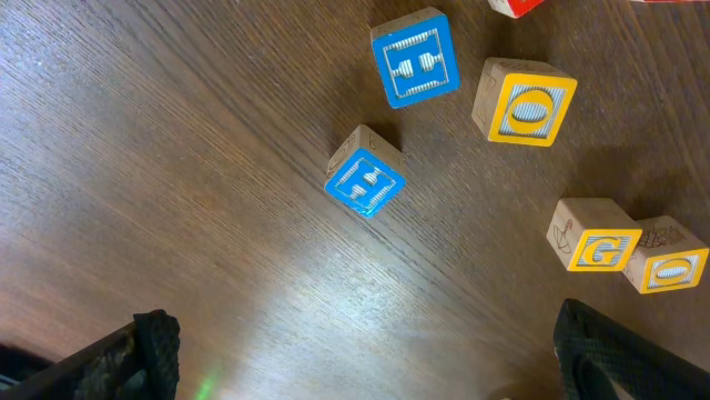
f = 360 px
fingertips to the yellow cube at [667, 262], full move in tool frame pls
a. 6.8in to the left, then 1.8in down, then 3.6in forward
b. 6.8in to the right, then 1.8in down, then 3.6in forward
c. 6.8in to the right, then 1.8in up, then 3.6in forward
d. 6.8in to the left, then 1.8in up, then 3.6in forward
b. 6.8in to the right, then 1.8in down, then 3.6in forward

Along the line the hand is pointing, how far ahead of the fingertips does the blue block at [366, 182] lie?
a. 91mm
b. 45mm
a. 91mm

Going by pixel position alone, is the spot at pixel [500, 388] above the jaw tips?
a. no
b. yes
a. no

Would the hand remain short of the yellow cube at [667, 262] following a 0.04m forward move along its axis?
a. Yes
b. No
a. Yes

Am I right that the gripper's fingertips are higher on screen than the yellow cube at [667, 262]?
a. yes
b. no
b. no

